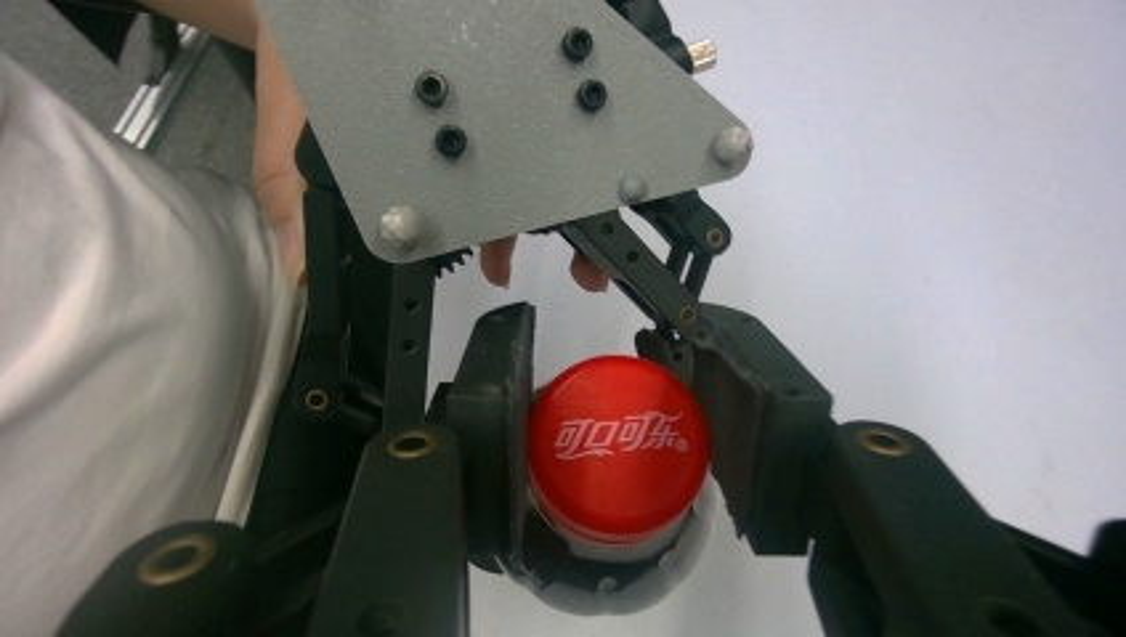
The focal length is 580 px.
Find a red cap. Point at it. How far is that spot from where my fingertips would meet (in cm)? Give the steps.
Where the fingertips would meet: pixel (607, 351), depth: about 11.2 cm
Red cap: pixel (620, 444), depth: about 8.7 cm
Forward = object depth - fingertip depth = 8.7 - 11.2 = -2.5 cm
Right of the fingertips: about 0.0 cm
Down from the fingertips: about 1.3 cm
Distance = sqrt(forward^2 + right^2 + down^2) = sqrt((-2.5)^2 + 0.0^2 + 1.3^2) = 2.8 cm
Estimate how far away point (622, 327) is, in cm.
30.1
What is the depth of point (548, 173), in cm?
8.7
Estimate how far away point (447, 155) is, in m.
0.083
